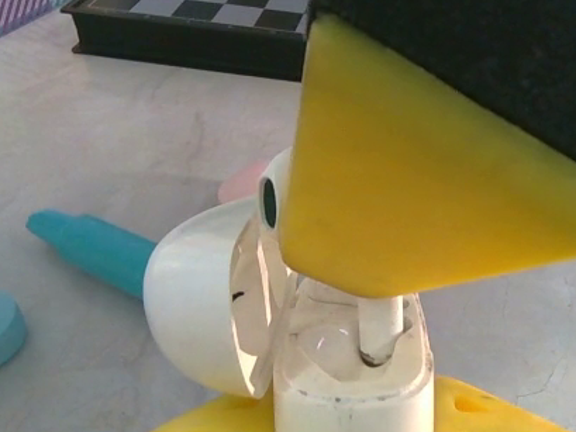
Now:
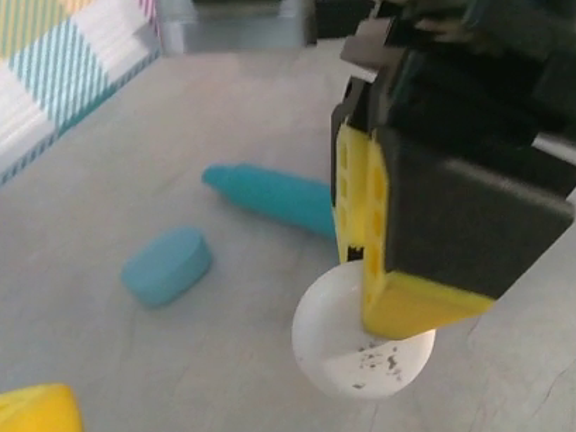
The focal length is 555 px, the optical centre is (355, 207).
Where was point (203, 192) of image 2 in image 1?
[26, 239]
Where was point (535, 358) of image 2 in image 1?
out of view
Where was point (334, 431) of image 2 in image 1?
out of view
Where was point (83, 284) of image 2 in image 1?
out of view
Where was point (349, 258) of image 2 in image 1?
out of view
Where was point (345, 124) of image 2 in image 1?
moved
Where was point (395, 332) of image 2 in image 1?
out of view
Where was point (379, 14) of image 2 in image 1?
moved
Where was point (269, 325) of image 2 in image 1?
out of view
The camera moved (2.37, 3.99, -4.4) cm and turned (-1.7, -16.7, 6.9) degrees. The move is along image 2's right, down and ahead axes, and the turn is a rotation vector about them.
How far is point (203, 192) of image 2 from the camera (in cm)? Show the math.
Same point in image 1: (26, 239)
Lens distortion: small
Without the rotation = (26, 239) rotated by (1.7, 16.7, -6.9) degrees = (221, 245)
Shift in y = 245 - 192 = 53 px
Pixels from centre = 245 - 207 = 38 px
Depth = (focal length × move down - pixels from centre × move ahead) / shift = (555 × 3.99 - 38 × (-4.4)) / 53 = (2214.45 - (-167.2)) / 53 = 2381.65 / 53 = 44.9 cm
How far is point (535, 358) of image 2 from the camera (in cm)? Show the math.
Same point in image 1: out of view, so can't triangulate
Depth ≈ 28.4 cm
